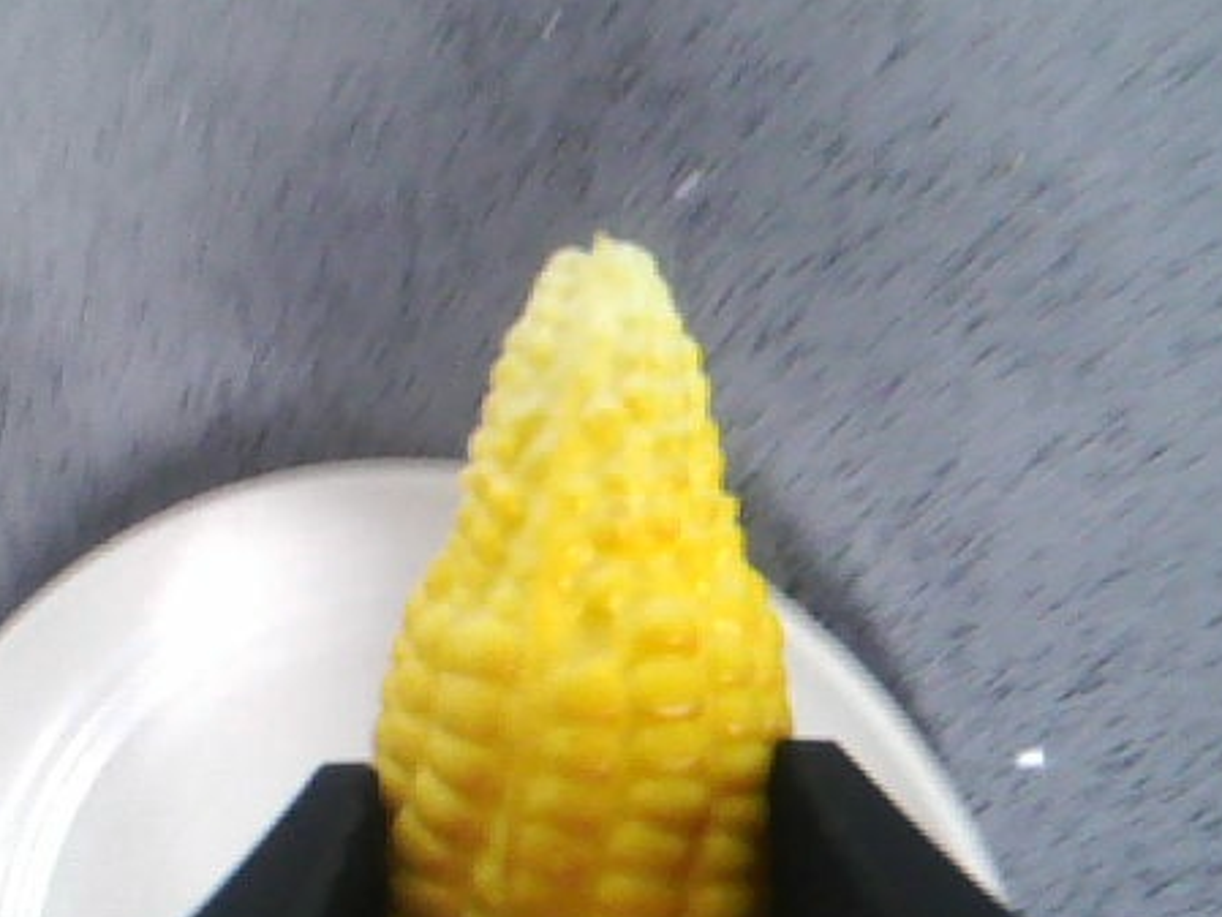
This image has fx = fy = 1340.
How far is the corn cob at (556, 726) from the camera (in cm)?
11.2
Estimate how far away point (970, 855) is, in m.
0.201
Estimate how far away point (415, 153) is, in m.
0.249
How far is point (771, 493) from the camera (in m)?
0.232
